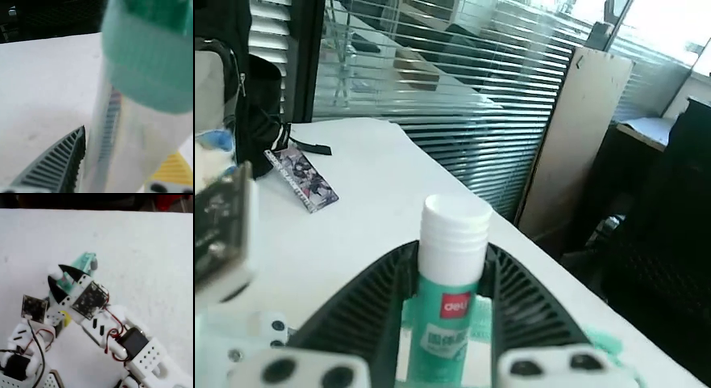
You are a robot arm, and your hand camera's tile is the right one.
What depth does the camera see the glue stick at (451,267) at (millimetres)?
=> 121 millimetres.
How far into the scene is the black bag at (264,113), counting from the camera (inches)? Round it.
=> 17 inches.
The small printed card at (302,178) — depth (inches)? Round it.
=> 19 inches.
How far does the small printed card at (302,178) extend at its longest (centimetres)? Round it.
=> 9 centimetres.
